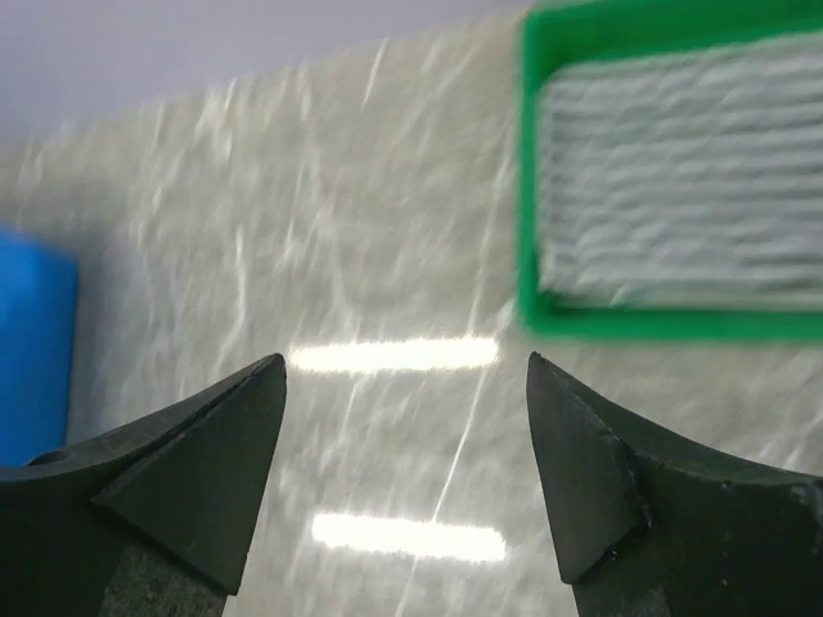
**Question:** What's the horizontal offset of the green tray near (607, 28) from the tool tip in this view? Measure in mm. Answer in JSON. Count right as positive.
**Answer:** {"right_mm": 141}

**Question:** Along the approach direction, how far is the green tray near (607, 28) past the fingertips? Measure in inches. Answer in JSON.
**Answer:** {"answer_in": 12.4}

